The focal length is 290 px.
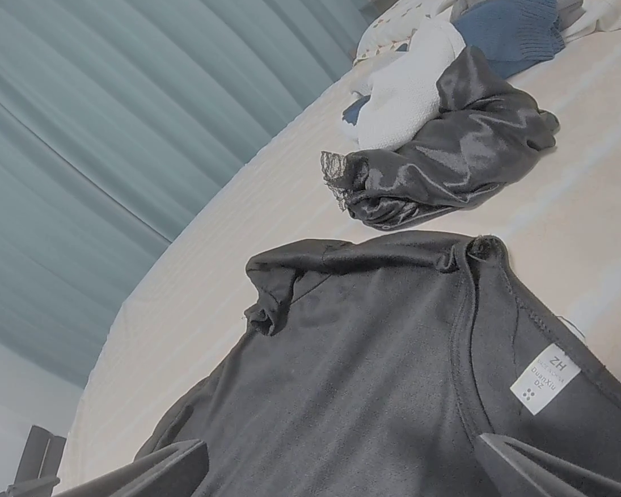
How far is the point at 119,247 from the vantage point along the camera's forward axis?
5.047 ft

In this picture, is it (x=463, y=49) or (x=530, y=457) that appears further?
(x=463, y=49)

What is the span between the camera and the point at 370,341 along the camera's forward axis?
187 mm

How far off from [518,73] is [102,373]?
123.6 cm

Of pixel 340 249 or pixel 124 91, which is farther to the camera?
pixel 124 91

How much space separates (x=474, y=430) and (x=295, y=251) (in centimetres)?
21.1

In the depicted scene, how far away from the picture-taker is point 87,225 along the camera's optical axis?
4.732 ft

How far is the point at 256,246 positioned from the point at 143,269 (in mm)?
1477

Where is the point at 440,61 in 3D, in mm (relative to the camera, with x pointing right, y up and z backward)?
(117, 179, -241)

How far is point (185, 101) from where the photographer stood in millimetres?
1300

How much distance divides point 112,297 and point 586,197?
2.121 metres

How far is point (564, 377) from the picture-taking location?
3.84 inches

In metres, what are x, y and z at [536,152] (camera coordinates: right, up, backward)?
(0.170, 0.079, -0.186)

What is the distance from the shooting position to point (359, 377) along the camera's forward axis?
0.174 metres

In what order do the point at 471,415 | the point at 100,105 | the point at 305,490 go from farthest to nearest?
the point at 100,105, the point at 305,490, the point at 471,415

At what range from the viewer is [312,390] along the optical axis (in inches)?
7.50

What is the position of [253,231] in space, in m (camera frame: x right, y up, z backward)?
(-0.102, 0.030, -0.524)

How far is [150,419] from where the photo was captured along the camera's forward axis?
1.163 feet

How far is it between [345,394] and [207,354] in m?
0.240

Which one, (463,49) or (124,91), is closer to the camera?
(463,49)

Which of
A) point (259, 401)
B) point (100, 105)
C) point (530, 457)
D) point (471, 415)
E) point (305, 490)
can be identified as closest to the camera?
point (530, 457)

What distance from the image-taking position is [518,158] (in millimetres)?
188

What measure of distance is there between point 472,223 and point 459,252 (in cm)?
4.8
